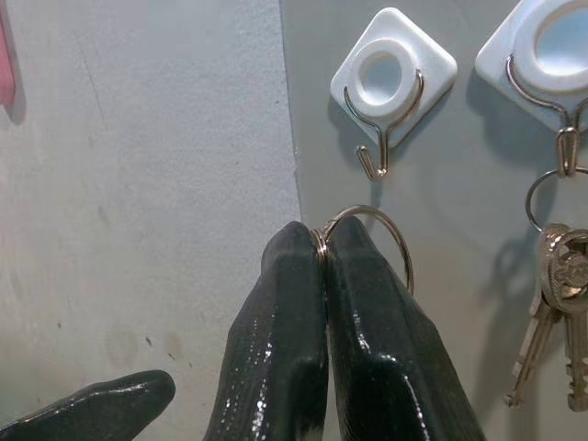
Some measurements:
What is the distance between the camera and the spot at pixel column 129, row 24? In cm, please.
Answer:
26.2 centimeters
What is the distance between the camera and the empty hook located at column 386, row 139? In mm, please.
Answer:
145 millimeters
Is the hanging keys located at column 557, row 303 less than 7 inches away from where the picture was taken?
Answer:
yes
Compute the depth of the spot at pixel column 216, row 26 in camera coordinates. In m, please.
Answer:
0.204 meters
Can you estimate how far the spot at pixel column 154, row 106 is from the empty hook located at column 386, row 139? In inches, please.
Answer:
7.2 inches
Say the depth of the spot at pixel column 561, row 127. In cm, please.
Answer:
10.9 centimeters
